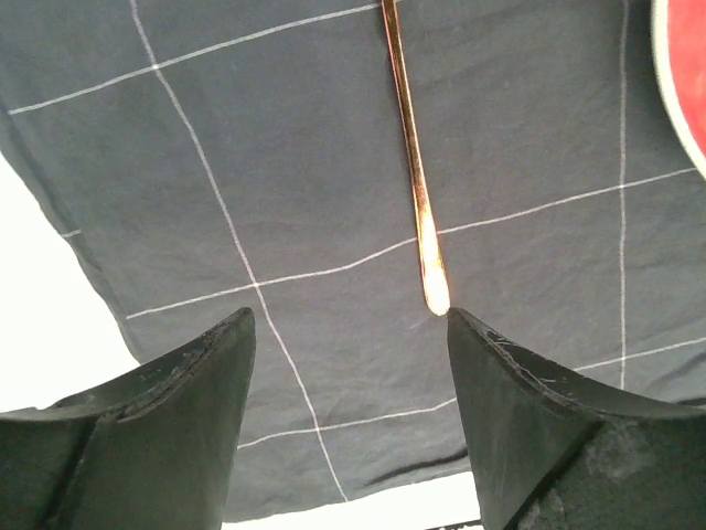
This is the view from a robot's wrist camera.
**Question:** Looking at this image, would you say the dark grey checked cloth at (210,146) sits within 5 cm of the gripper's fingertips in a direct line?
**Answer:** No

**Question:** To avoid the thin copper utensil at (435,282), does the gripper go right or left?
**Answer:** Left

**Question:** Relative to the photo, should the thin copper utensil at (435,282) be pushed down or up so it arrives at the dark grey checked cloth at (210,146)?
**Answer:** Up

